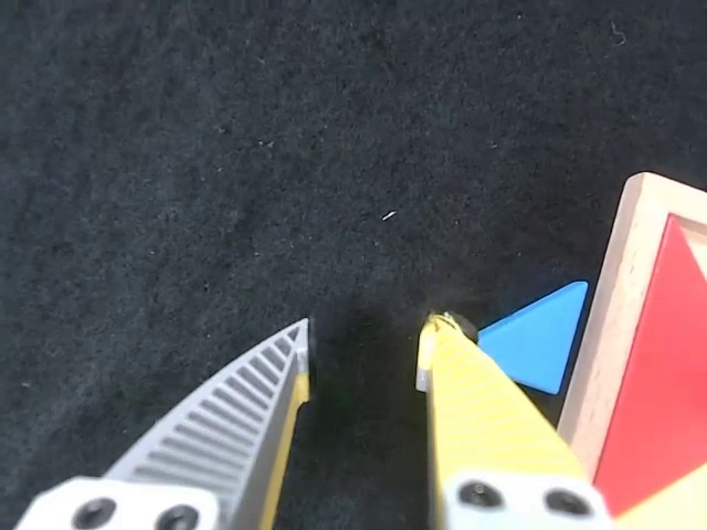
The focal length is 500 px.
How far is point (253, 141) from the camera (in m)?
0.14
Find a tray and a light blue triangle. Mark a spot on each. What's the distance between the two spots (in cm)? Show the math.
Tray: pixel (605, 321), depth ~ 14.5 cm
Light blue triangle: pixel (535, 330), depth ~ 14.3 cm
Gap across the image ~ 2.1 cm
Depth gap = 14.5 - 14.3 = 0.2 cm
Straight-line distance = sqrt(gap across the image**2 + depth gap**2) = sqrt(2.1**2 + 0.2**2) = 2.1 cm
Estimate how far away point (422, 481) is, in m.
0.14
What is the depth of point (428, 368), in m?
0.12
